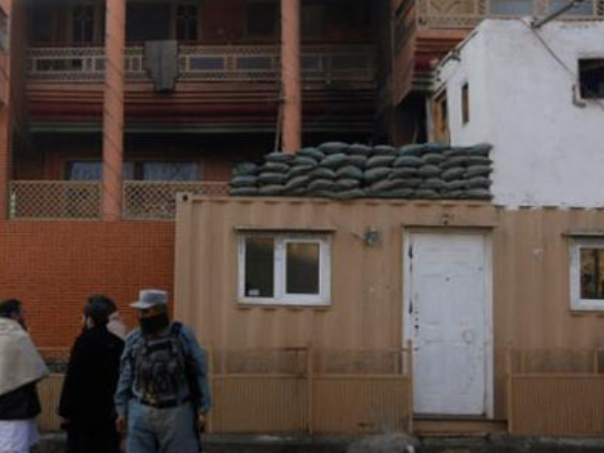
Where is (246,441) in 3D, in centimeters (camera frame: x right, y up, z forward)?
(-59, -227, 806)

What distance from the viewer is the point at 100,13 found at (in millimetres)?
15768

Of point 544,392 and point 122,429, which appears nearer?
point 122,429

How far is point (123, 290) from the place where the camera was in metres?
11.9

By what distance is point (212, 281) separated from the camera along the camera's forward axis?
890 cm

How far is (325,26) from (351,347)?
9.18 m

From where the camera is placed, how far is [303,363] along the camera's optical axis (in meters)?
8.57

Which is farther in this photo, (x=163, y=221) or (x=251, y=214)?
(x=163, y=221)

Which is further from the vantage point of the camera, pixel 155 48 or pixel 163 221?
pixel 155 48

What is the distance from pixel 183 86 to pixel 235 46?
1.29 meters

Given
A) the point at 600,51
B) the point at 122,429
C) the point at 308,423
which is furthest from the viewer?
the point at 600,51

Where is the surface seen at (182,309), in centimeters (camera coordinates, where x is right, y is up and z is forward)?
(-138, -96, 872)

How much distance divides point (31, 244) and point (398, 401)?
684 centimetres

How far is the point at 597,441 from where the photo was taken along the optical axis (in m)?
8.37

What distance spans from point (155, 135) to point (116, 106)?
82.8 inches

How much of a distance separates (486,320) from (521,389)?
958mm

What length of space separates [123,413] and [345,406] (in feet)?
11.4

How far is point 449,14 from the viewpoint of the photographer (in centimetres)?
1275

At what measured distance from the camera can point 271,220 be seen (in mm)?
9001

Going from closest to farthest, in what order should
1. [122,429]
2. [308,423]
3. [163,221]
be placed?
[122,429], [308,423], [163,221]

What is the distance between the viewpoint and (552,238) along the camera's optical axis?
9231 millimetres

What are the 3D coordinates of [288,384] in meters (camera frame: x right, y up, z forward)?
(-0.16, -1.73, 8.35)

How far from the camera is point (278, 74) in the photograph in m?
14.6
